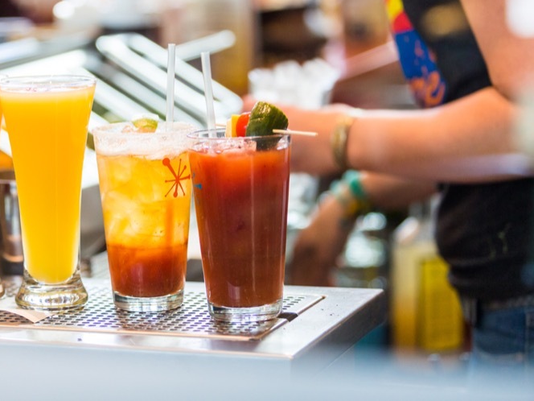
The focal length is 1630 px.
> What's the z-distance of the tall glass of orange juice @ (48, 181) from the camera in m? Tell me briefly.
The tall glass of orange juice @ (48, 181) sits about 1.3 m away.
> What's the z-distance of the point at (51, 263) from the camera in m? Tell me briefly.
The point at (51, 263) sits about 1.3 m away.
> What's the z-distance of the point at (244, 162) from the camera in m? Tell me briefly.
The point at (244, 162) sits about 1.2 m away.
> What's the z-distance of the point at (433, 32) from the camera in m? Tell me briefly.
The point at (433, 32) sits about 1.6 m away.
